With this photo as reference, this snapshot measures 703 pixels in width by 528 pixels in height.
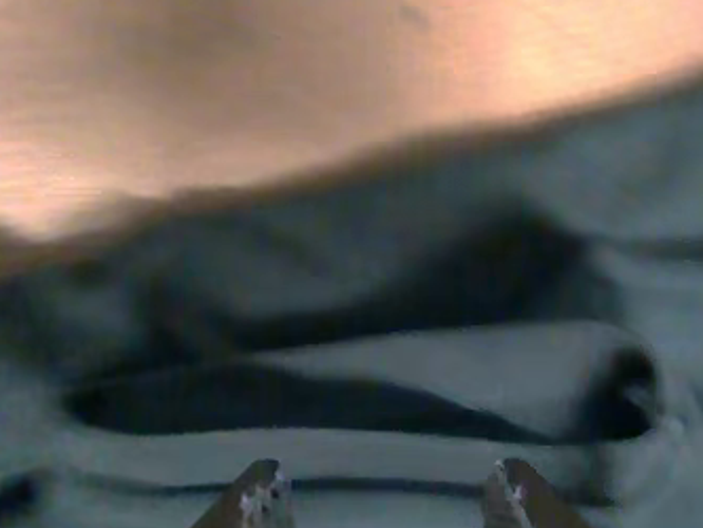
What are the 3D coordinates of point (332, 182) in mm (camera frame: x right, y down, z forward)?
(-6, -25, 214)

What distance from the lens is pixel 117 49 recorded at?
0.204 metres

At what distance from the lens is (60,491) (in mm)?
184

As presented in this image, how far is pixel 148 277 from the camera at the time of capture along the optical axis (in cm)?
20.2

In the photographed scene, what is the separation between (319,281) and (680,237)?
0.404 ft

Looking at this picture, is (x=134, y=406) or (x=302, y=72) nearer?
(x=134, y=406)

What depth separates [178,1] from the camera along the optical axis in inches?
8.07

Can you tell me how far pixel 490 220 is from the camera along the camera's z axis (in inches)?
8.62

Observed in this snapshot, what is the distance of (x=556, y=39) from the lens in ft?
0.720

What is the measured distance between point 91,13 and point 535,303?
161 millimetres

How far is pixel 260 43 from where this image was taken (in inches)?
8.21

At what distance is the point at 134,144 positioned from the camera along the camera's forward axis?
0.206 meters

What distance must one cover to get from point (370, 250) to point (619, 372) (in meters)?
0.083

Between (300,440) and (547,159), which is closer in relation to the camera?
(300,440)

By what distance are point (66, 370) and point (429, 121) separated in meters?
0.129

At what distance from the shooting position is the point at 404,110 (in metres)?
0.215

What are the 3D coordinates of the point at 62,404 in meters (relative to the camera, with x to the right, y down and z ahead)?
(-0.077, 0.037, 0.187)

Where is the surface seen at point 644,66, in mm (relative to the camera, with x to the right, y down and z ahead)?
(99, -67, 224)

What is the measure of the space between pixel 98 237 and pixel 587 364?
0.148 meters

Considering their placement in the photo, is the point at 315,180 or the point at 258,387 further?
the point at 315,180

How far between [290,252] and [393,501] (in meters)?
0.079
